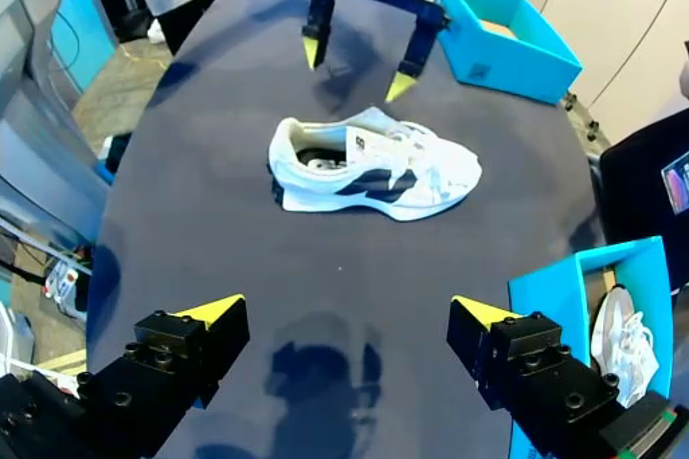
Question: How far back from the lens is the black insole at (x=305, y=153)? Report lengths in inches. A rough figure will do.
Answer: The camera is 14 inches from the black insole at (x=305, y=153).

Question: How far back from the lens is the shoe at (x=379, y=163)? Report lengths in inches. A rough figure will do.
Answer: The camera is 12 inches from the shoe at (x=379, y=163).

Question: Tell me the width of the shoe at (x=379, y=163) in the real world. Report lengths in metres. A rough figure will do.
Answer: Looks like 0.12 metres.

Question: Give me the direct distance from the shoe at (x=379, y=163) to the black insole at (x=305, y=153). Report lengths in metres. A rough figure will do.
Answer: The distance is about 0.11 metres.

